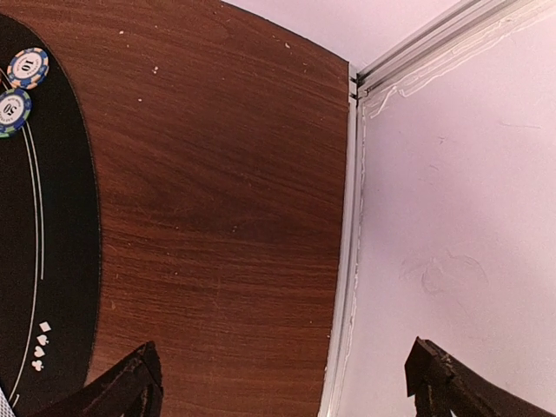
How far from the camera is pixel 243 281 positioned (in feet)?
0.778

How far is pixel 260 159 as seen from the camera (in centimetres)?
26.7

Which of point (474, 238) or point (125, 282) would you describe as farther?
point (474, 238)

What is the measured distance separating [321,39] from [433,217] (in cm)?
25.6

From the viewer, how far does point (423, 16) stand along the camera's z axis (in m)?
0.274

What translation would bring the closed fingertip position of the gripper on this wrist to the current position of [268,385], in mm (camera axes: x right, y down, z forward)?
(-13, 103, 135)

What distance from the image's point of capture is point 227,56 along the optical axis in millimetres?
272

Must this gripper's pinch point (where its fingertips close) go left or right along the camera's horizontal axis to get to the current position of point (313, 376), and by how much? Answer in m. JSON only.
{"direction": "right", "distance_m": 0.028}

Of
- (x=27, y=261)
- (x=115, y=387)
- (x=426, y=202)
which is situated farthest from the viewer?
(x=426, y=202)

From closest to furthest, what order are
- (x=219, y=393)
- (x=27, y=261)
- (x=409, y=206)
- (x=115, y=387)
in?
(x=115, y=387) → (x=27, y=261) → (x=219, y=393) → (x=409, y=206)

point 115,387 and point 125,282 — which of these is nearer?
point 115,387

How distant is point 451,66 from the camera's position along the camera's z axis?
28.0cm

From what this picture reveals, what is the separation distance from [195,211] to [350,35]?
28.7cm

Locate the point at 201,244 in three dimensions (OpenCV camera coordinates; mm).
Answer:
(-63, 31, 227)

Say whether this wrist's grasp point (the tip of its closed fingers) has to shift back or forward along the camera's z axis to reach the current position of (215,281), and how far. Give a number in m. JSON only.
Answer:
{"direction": "forward", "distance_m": 0.134}

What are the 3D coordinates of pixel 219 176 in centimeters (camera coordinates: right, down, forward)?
(-5.3, -2.5, 24.5)

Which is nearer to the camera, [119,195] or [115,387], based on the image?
[115,387]

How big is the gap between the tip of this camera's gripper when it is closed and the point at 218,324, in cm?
14.4

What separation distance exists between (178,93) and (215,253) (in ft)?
0.472

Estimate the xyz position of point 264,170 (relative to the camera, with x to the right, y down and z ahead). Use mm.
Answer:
(-16, -32, 267)

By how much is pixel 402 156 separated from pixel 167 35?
29.5 cm

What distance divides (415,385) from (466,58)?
1.089ft

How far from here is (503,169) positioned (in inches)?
8.30

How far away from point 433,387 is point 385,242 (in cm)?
26.4

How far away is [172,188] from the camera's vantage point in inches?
8.80

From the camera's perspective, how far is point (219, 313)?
8.73 inches

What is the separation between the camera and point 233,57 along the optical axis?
0.902 feet
